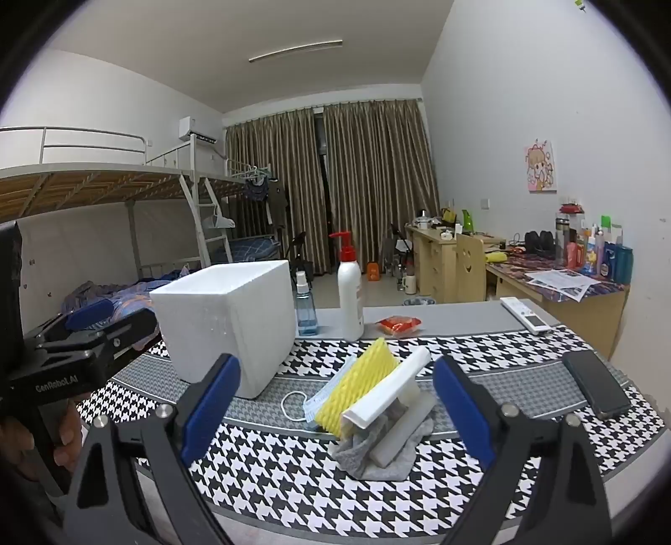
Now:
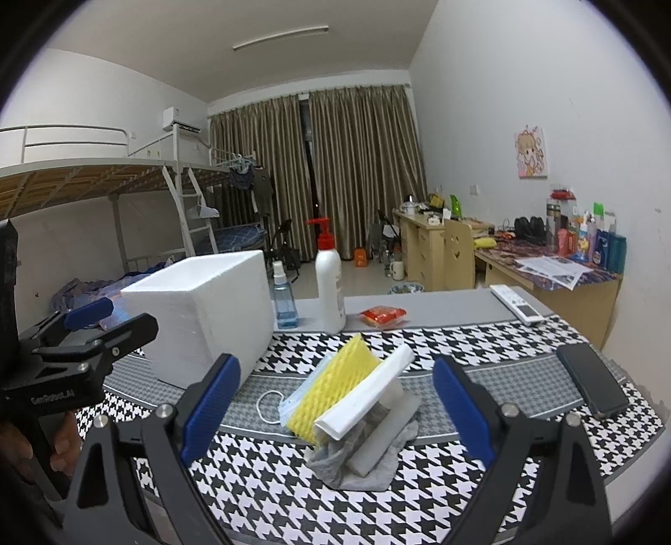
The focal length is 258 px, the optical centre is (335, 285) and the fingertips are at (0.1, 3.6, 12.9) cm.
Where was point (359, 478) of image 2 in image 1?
[380, 469]
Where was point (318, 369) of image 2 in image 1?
[341, 372]
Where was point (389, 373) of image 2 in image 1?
[408, 372]
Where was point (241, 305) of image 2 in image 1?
[268, 311]
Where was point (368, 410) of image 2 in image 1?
[390, 404]
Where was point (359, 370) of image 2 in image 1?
[381, 370]
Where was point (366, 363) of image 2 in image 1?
[387, 364]
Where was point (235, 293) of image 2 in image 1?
[264, 299]
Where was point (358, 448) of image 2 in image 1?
[379, 441]
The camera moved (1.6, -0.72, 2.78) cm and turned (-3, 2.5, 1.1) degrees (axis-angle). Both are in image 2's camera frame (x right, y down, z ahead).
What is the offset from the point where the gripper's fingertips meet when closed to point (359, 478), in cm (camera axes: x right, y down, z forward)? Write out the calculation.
Match in image 1: (380, 469)
Lens distortion: too large to triangulate
Depth ≈ 18.1 cm
Right of the camera ≈ 2.1 cm
Down from the camera ≈ 17.2 cm
Offset = (right, down, depth) − fingertips = (2.1, 17.2, 18.1) − (0.1, 3.6, 12.9) = (2.0, 13.6, 5.2) cm
Would the fingertips close on that exact spot? no
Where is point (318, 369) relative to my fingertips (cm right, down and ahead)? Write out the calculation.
Match in image 1: (341, 372)
Lens distortion: too large to triangulate
Depth ≈ 27.0 cm
Right of the camera ≈ -1.9 cm
Down from the camera ≈ 9.2 cm
Offset = (right, down, depth) − fingertips = (-1.9, 9.2, 27.0) − (0.1, 3.6, 12.9) = (-2.0, 5.6, 14.1) cm
Would the fingertips close on that exact spot? no
